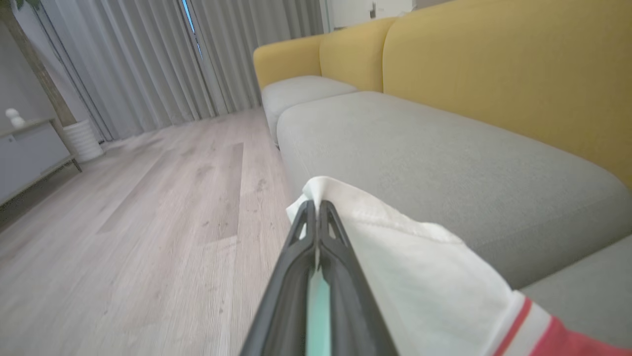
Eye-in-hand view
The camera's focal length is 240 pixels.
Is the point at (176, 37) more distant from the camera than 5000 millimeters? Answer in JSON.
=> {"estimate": false}
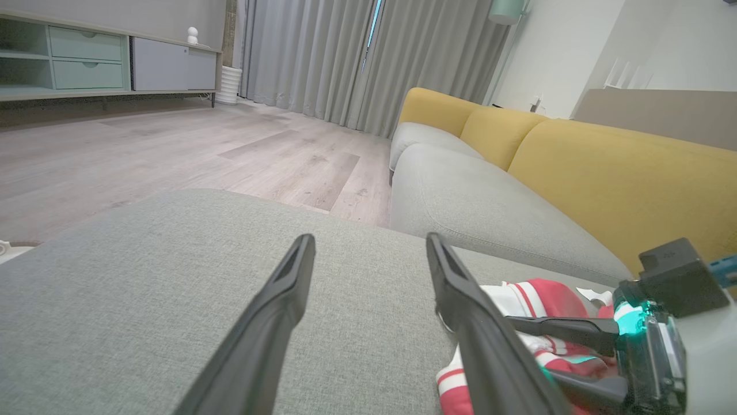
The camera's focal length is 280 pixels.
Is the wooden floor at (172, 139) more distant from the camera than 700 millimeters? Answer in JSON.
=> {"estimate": true}
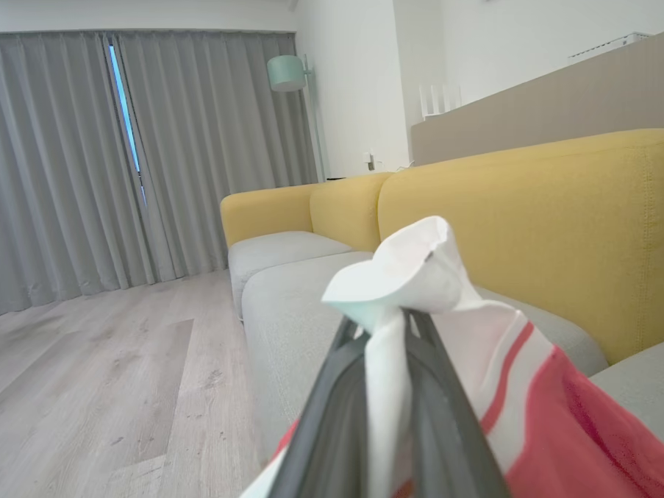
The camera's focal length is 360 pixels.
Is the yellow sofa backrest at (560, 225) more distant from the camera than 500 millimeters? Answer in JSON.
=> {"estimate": true}
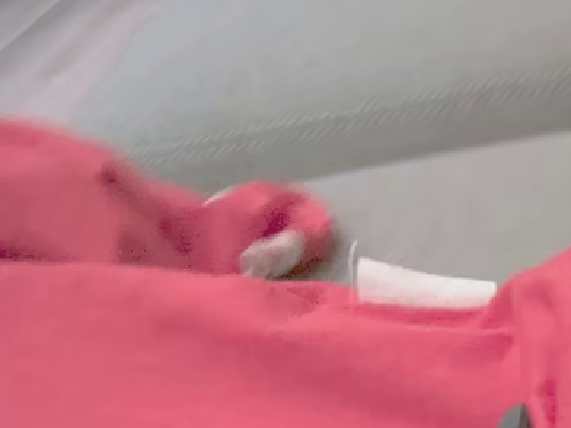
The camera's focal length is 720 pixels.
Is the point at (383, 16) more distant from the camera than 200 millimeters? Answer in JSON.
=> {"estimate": true}
